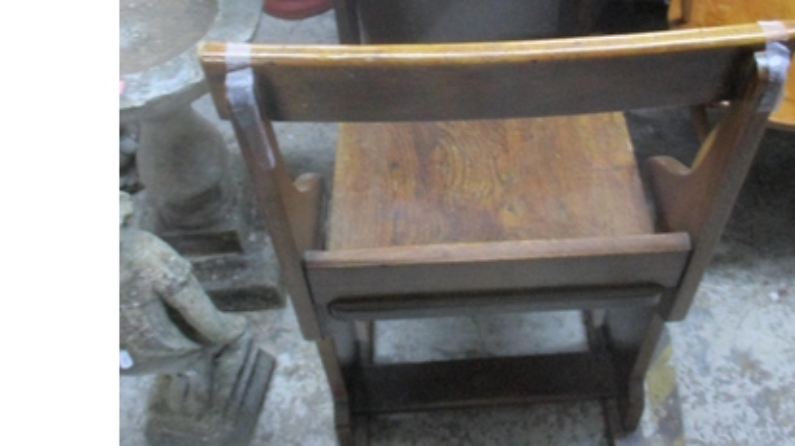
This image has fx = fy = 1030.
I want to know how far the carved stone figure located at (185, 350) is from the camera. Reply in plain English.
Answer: The distance from the camera to the carved stone figure located at (185, 350) is 1209mm.
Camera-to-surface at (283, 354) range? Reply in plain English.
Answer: In camera coordinates, the surface at (283, 354) has a depth of 1487mm.
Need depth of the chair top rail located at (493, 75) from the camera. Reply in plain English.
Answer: In this image, the depth of the chair top rail located at (493, 75) is roughly 834mm.
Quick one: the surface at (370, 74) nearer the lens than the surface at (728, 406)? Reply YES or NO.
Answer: YES
